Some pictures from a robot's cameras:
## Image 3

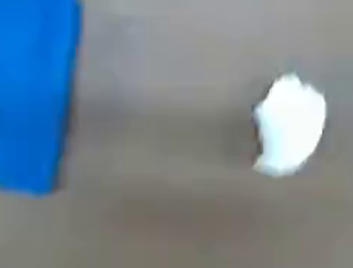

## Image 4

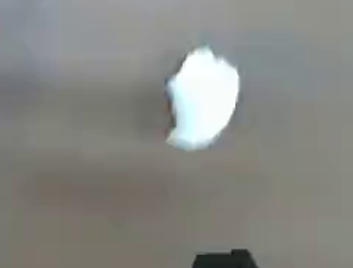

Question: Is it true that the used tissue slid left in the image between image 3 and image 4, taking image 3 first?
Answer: Yes.

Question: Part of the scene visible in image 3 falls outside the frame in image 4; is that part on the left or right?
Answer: Left.

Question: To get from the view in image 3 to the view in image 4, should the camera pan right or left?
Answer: Right.

